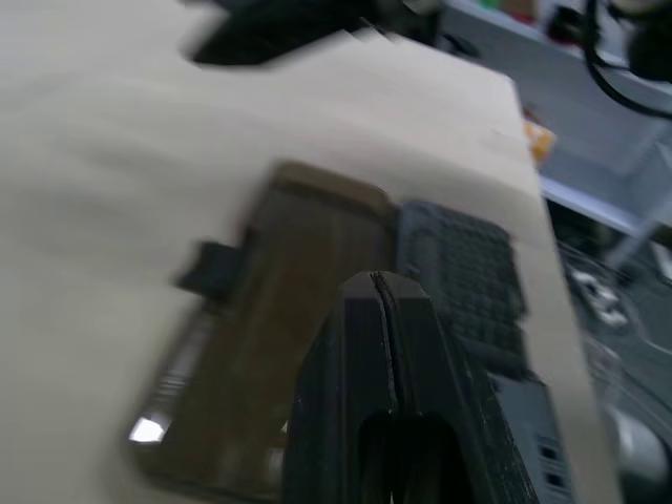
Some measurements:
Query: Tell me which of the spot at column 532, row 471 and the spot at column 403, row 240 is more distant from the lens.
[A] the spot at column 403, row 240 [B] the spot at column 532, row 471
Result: [A]
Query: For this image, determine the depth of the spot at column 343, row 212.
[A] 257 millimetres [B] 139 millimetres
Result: [A]
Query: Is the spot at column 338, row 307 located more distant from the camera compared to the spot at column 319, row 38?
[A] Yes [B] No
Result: [B]
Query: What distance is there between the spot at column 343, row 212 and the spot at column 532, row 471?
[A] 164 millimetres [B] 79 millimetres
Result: [A]
